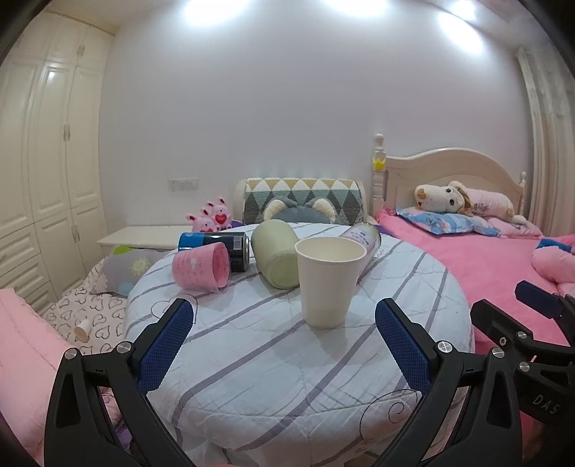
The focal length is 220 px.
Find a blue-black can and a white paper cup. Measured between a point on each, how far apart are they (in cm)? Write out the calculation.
Blue-black can: at (238, 251), depth ≈ 32.7 cm
White paper cup: at (328, 281), depth ≈ 19.7 cm
Offset across the image ≈ 10.9 cm
Depth offset = 32.7 - 19.7 = 13.0 cm
Distance = √(offset across the image² + depth offset²) = √(10.9² + 13.0²) = 17.0 cm
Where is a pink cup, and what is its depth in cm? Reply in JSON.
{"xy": [202, 265], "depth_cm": 26.2}
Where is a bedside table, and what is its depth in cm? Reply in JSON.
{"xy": [144, 235], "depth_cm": 130.9}
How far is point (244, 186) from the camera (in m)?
1.240
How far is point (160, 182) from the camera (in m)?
1.398
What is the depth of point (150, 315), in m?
0.225
